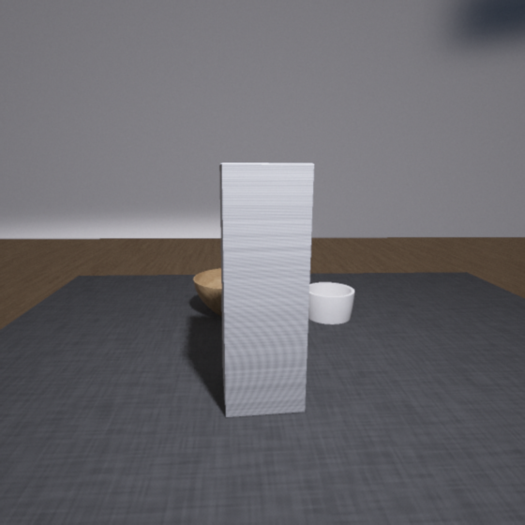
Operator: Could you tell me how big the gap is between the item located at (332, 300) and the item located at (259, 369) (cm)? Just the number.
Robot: 15.1
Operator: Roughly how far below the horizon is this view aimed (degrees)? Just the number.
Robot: 13
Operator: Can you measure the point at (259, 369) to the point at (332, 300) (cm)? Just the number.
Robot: 24.8
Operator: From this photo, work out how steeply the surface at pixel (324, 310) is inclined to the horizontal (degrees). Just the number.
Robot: 85
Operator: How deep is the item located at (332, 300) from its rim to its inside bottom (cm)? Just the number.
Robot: 3.7
